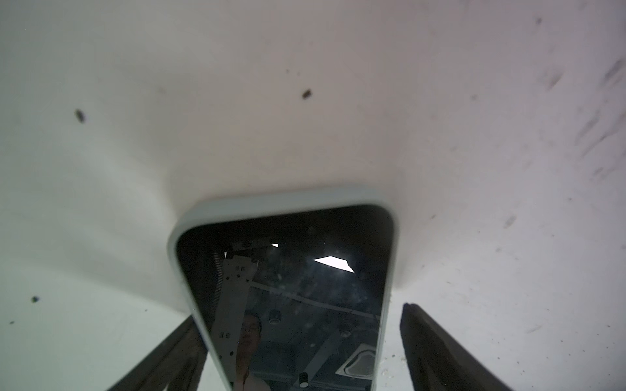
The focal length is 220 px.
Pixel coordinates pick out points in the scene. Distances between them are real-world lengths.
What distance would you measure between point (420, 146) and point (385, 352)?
0.111 m

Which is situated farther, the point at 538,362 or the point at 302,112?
the point at 538,362

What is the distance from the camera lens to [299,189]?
0.076m

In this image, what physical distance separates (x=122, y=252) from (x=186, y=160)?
4.2 cm

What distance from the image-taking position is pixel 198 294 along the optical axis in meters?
0.078

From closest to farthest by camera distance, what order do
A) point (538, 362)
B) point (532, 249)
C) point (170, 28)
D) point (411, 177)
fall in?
1. point (170, 28)
2. point (411, 177)
3. point (532, 249)
4. point (538, 362)

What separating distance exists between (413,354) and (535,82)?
0.098 meters

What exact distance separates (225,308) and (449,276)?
0.100m

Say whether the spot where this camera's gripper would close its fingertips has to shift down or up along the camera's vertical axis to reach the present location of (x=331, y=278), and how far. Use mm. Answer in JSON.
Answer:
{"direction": "up", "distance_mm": 20}

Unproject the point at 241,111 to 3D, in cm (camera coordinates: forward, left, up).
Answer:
(6.2, 1.9, 2.2)

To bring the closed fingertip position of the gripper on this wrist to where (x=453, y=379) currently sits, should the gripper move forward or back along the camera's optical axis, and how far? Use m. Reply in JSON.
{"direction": "back", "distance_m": 0.030}

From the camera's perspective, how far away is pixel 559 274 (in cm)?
11.1

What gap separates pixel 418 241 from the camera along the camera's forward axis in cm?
9.2

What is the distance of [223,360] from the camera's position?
0.093 m

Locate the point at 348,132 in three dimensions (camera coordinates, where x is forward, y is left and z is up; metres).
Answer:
(0.069, -0.012, 0.018)

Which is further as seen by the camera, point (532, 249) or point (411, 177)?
point (532, 249)

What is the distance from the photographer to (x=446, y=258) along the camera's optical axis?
9.8 centimetres

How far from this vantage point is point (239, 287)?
3.23 inches

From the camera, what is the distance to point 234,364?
0.313 ft

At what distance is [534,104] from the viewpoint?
71 millimetres

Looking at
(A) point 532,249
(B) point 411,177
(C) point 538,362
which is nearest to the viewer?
(B) point 411,177

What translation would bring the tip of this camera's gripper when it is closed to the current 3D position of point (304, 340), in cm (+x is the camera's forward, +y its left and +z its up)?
(0.4, 0.1, -1.1)

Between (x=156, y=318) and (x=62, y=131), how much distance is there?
0.074 meters

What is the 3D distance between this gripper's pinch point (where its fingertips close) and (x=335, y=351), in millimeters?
26

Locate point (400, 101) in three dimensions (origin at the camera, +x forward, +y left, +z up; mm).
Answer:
(66, -28, 26)

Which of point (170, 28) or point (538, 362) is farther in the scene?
point (538, 362)

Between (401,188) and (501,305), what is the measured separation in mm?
98
